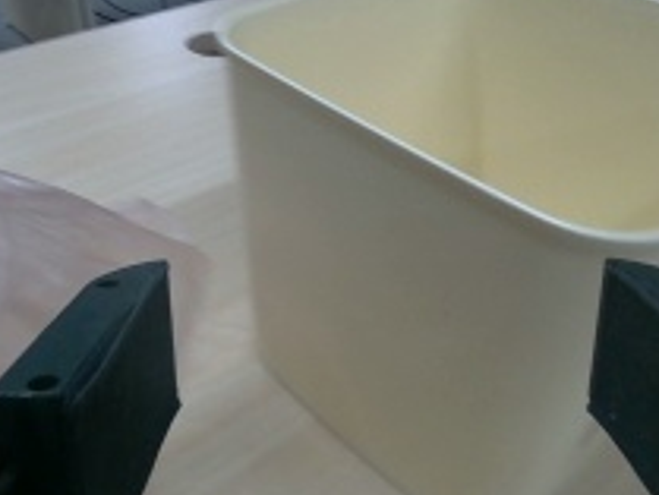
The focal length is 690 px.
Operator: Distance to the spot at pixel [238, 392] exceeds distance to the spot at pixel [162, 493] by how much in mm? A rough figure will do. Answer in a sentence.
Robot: Relative to the spot at pixel [162, 493], the spot at pixel [238, 392] is further back by 38 mm.
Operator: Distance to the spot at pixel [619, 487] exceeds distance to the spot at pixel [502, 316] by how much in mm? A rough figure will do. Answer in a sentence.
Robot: Relative to the spot at pixel [502, 316], the spot at pixel [619, 487] is further back by 86 mm.
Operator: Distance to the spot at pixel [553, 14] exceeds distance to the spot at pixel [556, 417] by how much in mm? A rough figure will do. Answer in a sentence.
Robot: Relative to the spot at pixel [556, 417], the spot at pixel [553, 14] is further back by 88 mm.
